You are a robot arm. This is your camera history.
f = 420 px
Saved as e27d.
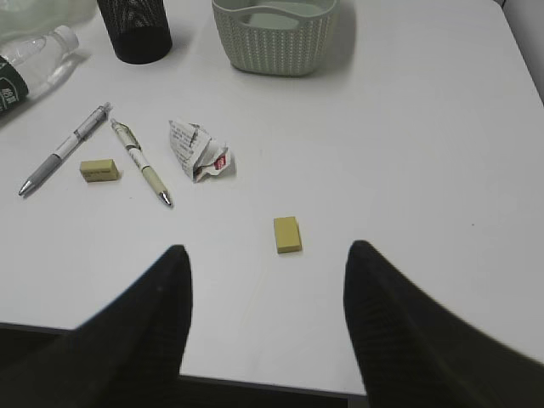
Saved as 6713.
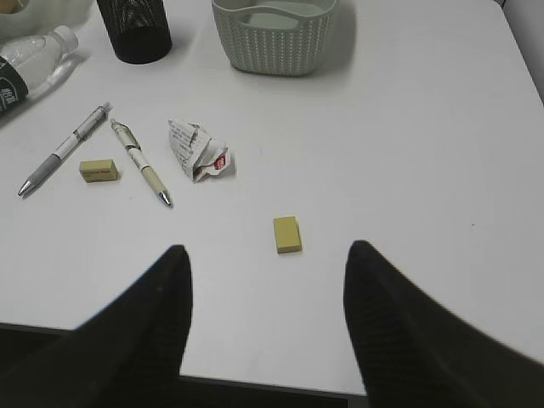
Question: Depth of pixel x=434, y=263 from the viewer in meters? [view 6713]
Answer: 0.367 m.

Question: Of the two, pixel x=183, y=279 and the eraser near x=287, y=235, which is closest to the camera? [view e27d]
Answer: Pixel x=183, y=279.

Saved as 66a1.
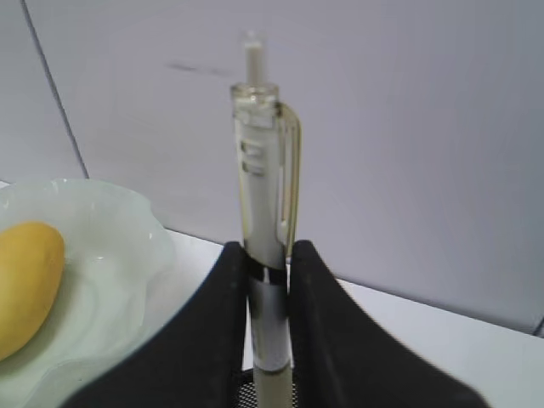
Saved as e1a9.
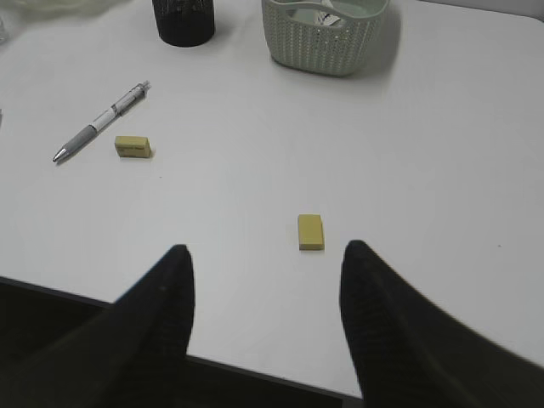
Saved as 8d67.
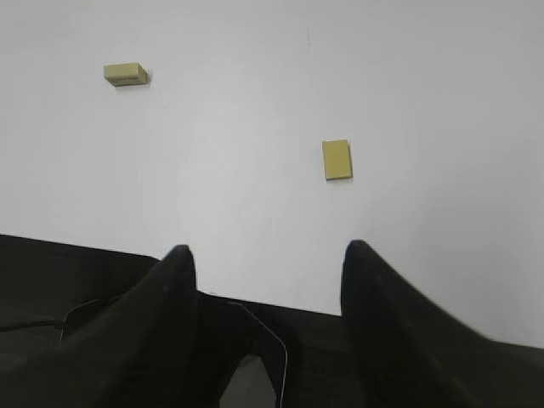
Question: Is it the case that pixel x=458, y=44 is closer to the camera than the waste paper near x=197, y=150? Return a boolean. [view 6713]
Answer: False

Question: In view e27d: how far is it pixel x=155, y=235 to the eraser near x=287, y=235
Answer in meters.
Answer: 0.124 m.

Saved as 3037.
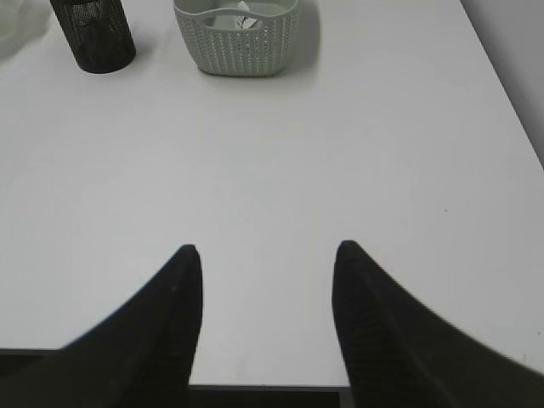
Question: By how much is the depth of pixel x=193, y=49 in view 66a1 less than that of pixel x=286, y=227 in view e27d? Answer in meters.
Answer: 0.112 m.

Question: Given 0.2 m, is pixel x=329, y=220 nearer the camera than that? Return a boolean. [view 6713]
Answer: False

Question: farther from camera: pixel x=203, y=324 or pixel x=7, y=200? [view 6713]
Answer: Pixel x=7, y=200.

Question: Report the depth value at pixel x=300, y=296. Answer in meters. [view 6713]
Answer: 0.351 m.

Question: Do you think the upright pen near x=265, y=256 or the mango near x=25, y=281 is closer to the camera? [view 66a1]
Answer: The upright pen.

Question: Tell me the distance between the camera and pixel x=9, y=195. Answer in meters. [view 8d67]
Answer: 0.380 m.

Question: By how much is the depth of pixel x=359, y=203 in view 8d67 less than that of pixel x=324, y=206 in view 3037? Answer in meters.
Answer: 0.055 m.

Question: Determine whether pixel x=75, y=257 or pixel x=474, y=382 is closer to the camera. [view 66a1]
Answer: Pixel x=474, y=382.

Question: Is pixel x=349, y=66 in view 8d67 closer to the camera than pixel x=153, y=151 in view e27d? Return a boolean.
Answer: True

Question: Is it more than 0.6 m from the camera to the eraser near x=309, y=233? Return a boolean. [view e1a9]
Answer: False

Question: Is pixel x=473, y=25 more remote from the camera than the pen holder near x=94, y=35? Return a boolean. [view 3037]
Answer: True

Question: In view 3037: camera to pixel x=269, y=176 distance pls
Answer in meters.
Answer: 0.427 m.

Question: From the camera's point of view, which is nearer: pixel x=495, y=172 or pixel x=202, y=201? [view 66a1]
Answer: Pixel x=495, y=172.

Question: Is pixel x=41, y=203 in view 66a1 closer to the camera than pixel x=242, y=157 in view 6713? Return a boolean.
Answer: True

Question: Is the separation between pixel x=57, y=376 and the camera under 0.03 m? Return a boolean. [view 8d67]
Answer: False

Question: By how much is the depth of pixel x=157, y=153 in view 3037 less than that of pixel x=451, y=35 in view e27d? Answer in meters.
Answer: 0.124 m.

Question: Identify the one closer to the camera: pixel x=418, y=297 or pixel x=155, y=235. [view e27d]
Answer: Pixel x=418, y=297.

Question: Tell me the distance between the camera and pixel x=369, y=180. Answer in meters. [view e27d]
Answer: 0.425 m.

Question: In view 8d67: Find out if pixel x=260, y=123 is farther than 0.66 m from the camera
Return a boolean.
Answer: False

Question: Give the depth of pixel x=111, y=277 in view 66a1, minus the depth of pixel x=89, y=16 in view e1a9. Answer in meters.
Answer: -0.245 m.

